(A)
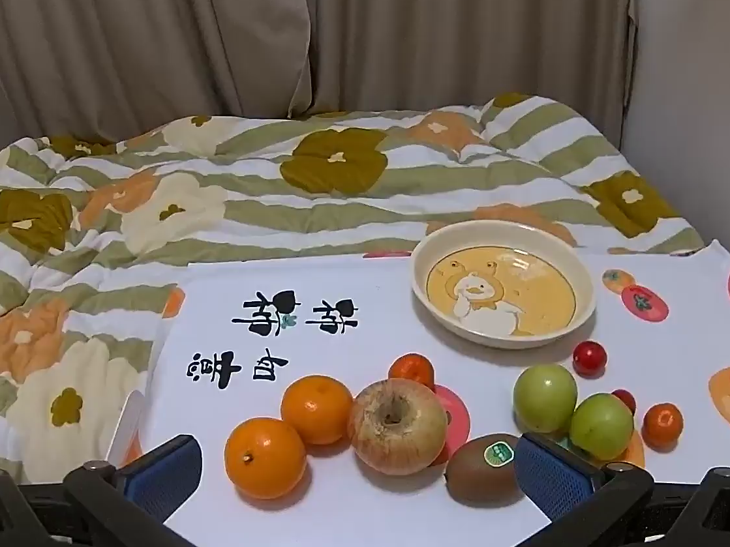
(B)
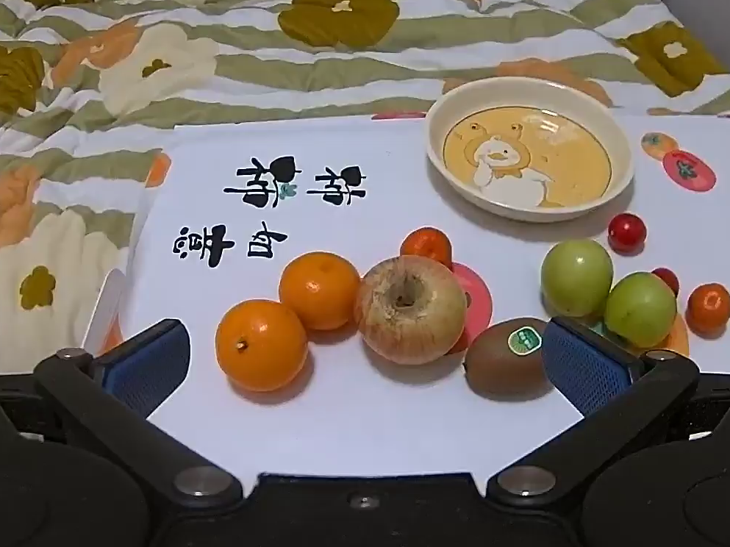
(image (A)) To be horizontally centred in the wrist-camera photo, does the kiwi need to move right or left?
left
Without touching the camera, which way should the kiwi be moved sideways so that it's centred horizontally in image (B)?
left
